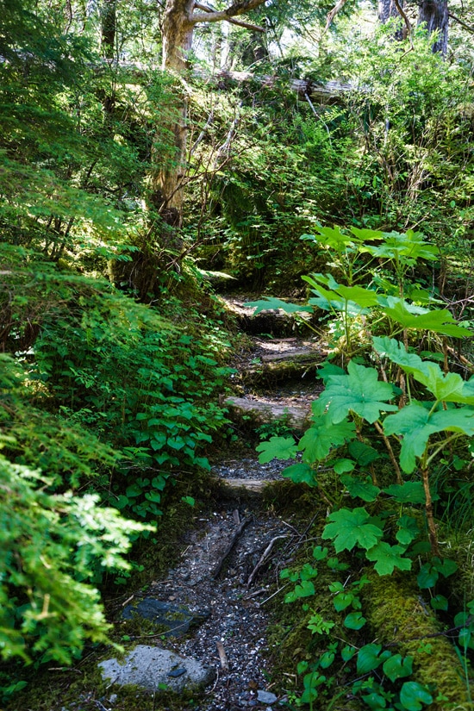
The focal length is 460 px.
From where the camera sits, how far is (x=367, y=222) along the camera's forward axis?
19.0ft

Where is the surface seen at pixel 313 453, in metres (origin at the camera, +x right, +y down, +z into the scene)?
(0.37, 0.48, 2.24)

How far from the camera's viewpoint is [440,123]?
220 inches

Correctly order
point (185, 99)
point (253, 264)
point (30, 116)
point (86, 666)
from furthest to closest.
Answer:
point (253, 264) → point (185, 99) → point (30, 116) → point (86, 666)

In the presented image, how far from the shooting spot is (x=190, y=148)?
554 cm

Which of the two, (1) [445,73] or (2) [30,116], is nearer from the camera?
(2) [30,116]

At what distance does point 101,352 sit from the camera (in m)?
3.68

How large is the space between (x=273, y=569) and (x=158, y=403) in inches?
62.4

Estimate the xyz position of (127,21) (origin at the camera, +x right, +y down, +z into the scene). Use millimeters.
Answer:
(-1227, -3754, 5172)

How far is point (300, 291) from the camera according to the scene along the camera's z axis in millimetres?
6449

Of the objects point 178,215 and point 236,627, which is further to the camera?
point 178,215

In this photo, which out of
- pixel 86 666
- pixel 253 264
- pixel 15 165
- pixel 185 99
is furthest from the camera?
pixel 253 264

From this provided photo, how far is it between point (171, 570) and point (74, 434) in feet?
6.09

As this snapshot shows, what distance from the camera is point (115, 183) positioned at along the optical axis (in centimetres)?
442

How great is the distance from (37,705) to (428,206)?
5631 millimetres

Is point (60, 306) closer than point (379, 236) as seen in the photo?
Yes

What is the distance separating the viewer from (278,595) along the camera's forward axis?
2668 millimetres

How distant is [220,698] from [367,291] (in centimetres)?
206

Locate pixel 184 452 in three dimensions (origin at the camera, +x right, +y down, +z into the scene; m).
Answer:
(-0.41, 0.77, 3.63)

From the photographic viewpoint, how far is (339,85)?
755 cm

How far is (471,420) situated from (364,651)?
1165 millimetres

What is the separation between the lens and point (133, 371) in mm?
3717

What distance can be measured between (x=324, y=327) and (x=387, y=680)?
405cm
